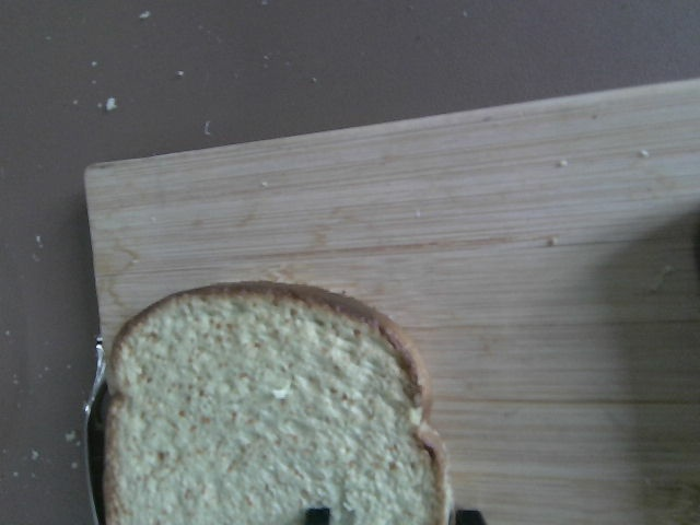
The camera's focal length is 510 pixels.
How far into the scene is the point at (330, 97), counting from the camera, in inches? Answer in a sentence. Along the camera's viewing axis, the point at (330, 97) is 7 in out.
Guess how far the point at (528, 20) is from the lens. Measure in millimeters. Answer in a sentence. The point at (528, 20) sits 160 mm from the camera.
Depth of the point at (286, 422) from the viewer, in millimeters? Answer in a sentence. The camera is separated from the point at (286, 422) by 150 mm.
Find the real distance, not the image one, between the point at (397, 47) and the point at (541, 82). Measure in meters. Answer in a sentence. distance from the point at (397, 47) to the point at (541, 82) is roughly 0.05 m
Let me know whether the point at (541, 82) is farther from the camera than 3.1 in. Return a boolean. true
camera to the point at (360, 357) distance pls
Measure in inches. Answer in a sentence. The point at (360, 357) sits 6 in from the camera.
